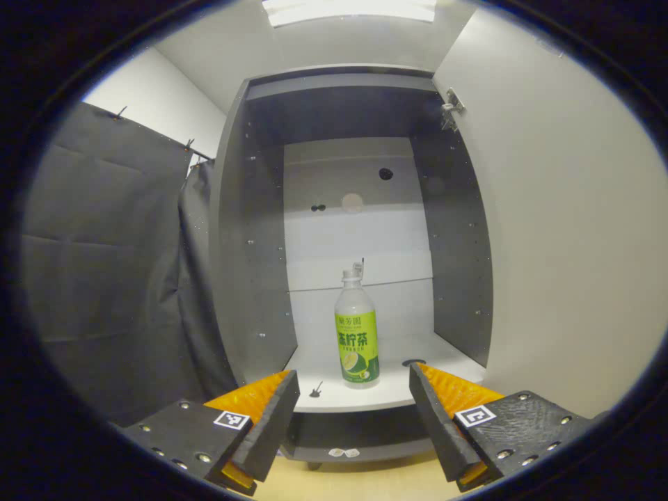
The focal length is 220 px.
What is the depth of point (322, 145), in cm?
62.1
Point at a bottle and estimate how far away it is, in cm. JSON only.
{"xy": [355, 310], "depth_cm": 35.1}
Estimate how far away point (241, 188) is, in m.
0.333
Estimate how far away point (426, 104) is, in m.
0.370
